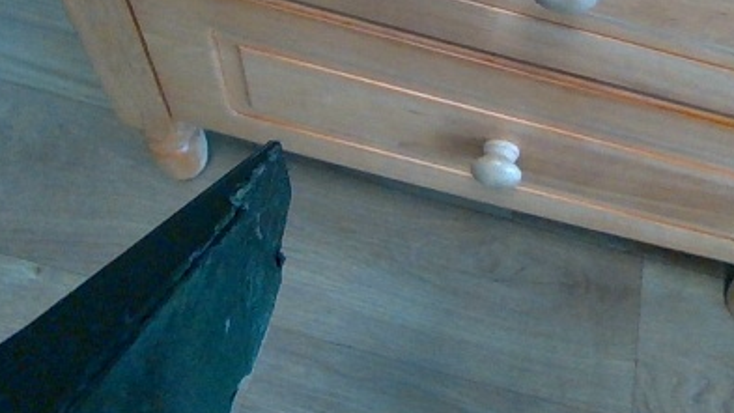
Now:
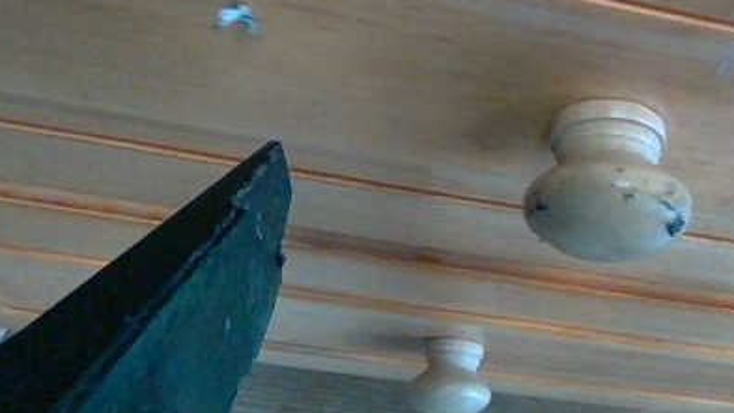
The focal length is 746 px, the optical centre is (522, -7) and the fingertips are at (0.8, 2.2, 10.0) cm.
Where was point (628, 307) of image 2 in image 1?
[602, 105]
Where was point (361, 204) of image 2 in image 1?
[455, 14]
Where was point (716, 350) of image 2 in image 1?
[662, 155]
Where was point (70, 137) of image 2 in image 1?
out of view
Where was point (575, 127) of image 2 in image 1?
out of view
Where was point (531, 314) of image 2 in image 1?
[546, 113]
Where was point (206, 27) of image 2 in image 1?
out of view
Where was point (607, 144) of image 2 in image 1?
out of view
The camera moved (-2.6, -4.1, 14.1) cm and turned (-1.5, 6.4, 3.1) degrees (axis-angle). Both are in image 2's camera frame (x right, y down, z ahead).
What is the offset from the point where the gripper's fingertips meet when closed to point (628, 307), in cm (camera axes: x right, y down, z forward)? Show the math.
Match in image 1: (602, 105)
Lens distortion: small
With the camera's turn undone = (602, 105) rotated by (1.5, -6.4, -3.1) degrees = (524, 82)
Parallax in y = 82 - 307 = -225 px
Pixels from centre = 82 - (-7) = 89 px
Depth = (focal length · move down - pixels from centre · move ahead) / parallax = (746 · (-4.1) - 89 · 14.1) / (-225) = (-3058.6 - 1254.9) / (-225) = -4313.5 / (-225) = 19.2 cm
Right of the camera = (x - centre x) · depth / focal length = (628 - 522) · 19.2 / 746 = 2.7 cm
Down from the camera = (y - centre y) · depth / focal length = (307 - (-7)) · 19.2 / 746 = 8.1 cm
From the fingertips = (right, down, depth) - fingertips = (2.7, 8.1, 19.2) - (0.8, 2.2, 10.0) = (1.9, 5.9, 9.2) cm
Between the fingers? no
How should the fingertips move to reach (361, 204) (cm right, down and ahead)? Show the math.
Match in image 1: (455, 14)
Lens distortion: small
With the camera's turn undone = (455, 14) rotated by (1.5, -6.4, -3.1) degrees = (371, 1)
Parallax in y = 1 - 204 = -203 px
Pixels from centre = 1 - (-7) = 8 px
Depth = (focal length · move down - pixels from centre · move ahead) / parallax = (746 · (-4.1) - 8 · 14.1) / (-203) = (-3058.6 - 112.8) / (-203) = -3171.4 / (-203) = 15.6 cm
Right of the camera = (x - centre x) · depth / focal length = (361 - 522) · 15.6 / 746 = -3.4 cm
Down from the camera = (y - centre y) · depth / focal length = (204 - (-7)) · 15.6 / 746 = 4.4 cm
From the fingertips = (right, down, depth) - fingertips = (-3.4, 4.4, 15.6) - (0.8, 2.2, 10.0) = (-4.2, 2.2, 5.6) cm
Between the fingers? no
